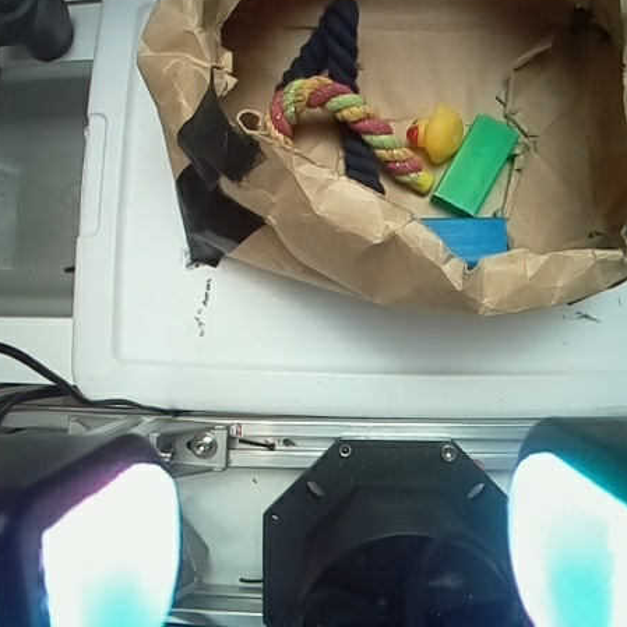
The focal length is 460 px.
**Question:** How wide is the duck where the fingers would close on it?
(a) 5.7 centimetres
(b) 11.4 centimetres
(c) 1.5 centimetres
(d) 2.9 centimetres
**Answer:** d

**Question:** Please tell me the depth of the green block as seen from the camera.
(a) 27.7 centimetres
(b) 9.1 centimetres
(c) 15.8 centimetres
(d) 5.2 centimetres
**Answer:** a

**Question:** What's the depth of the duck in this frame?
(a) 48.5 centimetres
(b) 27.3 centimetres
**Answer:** b

